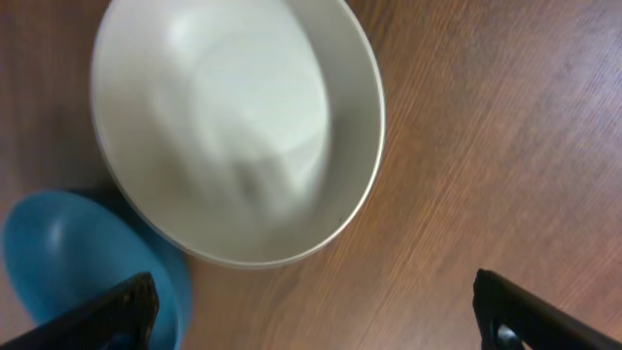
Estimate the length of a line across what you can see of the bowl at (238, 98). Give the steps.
Physical size ≈ 20.1 cm
Edge pixels: (96, 134), (383, 134)
Size in the image = 383 - 96 = 287 px
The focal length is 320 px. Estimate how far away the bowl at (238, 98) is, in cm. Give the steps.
Depth = focal length × physical size / size in the image = 320 × 20.1 / 287 = 22.4 cm
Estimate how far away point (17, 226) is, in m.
0.304
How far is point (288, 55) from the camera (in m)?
0.222
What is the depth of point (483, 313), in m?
0.085
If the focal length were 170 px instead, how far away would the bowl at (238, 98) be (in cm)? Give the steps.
Depth = focal length × physical size / size in the image = 170 × 20.1 / 287 = 11.9 cm
